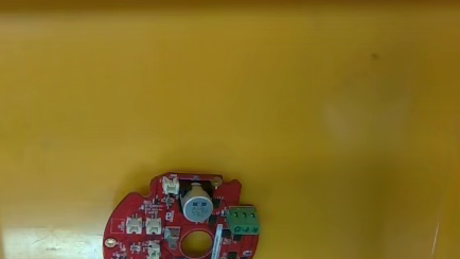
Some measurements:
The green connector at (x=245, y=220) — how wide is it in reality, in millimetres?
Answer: Approx. 18 millimeters
